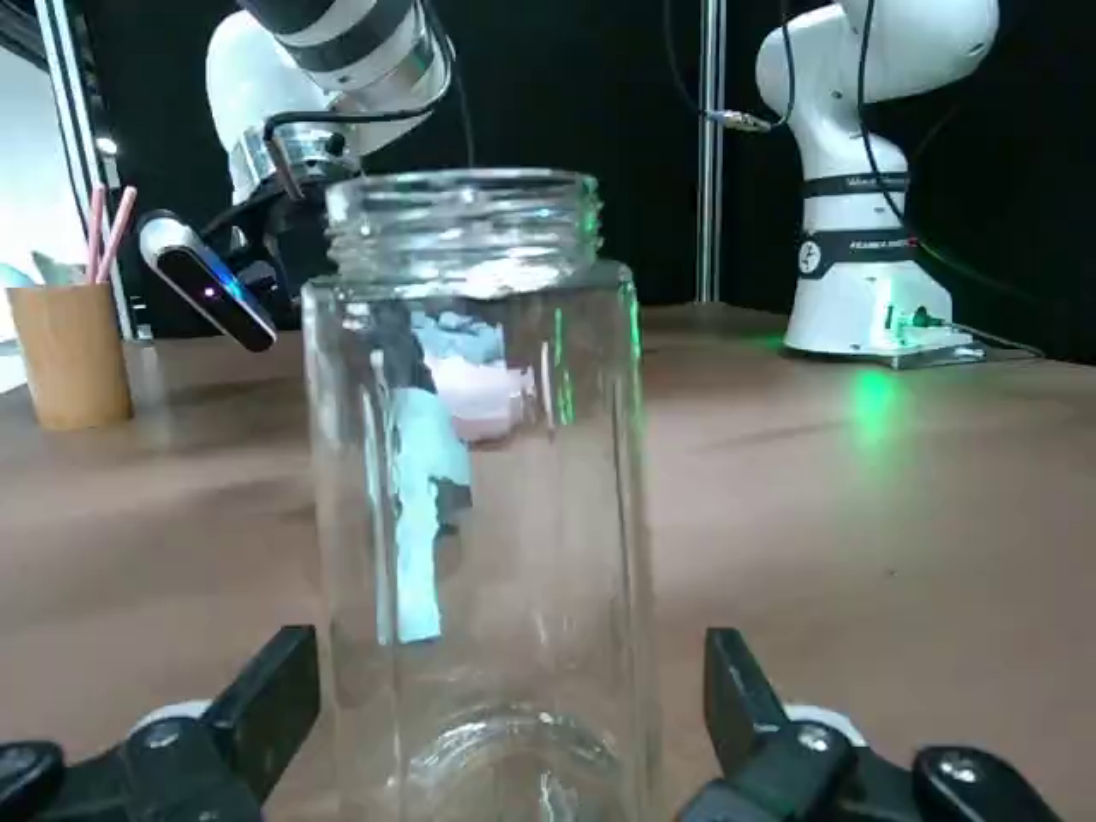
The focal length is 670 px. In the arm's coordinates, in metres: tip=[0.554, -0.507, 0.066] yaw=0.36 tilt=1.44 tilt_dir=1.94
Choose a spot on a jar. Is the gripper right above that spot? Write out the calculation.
Jar: at (471, 495)
Going straight down, the gripper lands at: (515, 635)
Offset right in the picture ≈ -0.003 m
Offset up in the picture ≈ -0.022 m (measured parallel to the ground, though from here the point appears above the landing spot)
Picture right, in the arm's axes = (cos(yaw), sin(yaw)) = (cos(0.36), sin(0.36)) = (0.936, 0.352)
Picture up, in the arm's axes = (-sin(yaw), cos(yaw)) = (-0.352, 0.936)
Move = offset right · picture right + offset up · picture up = -0.003 · (0.936, 0.352) + (-0.022) · (-0.352, 0.936) = (0.005, -0.022) m
New position = tip + move = (0.554, -0.507) + (0.005, -0.022) = (0.559, -0.529) m
Length of the move = √(0.005² + (-0.022)²) = 0.023 m
Lined up (within 0.02 m)? 0.023 ≥ 0.02, so no
